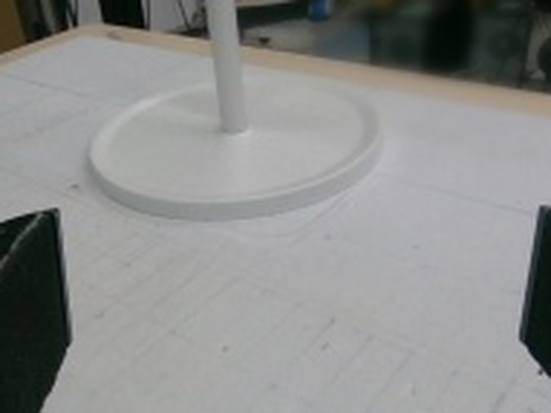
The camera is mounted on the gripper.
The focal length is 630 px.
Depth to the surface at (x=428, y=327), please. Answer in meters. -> 0.285 meters
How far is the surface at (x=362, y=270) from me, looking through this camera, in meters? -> 0.323 meters
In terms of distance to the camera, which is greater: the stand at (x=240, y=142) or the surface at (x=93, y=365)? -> the stand at (x=240, y=142)
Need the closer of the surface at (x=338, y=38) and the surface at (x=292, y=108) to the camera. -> the surface at (x=292, y=108)
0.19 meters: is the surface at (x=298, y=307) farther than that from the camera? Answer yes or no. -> yes
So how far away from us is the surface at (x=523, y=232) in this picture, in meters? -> 0.343 meters
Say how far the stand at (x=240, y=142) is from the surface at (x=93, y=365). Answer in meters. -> 0.205 meters
